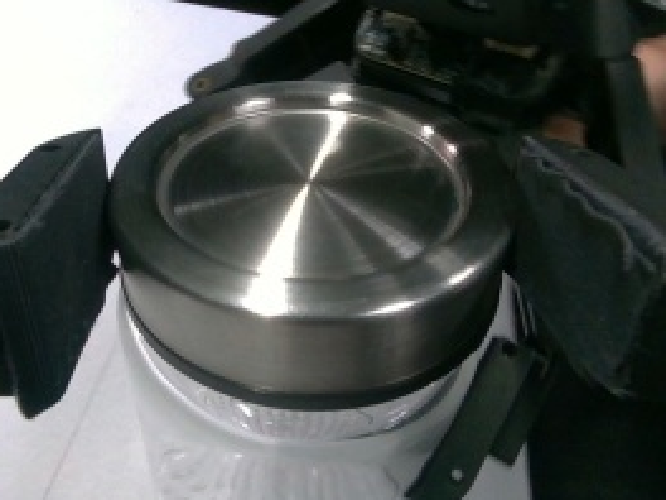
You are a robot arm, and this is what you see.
[request] Could you tell me whether the lid would fit into a gap 3 cm wide?
(A) No (B) Yes
[reply] (A) No
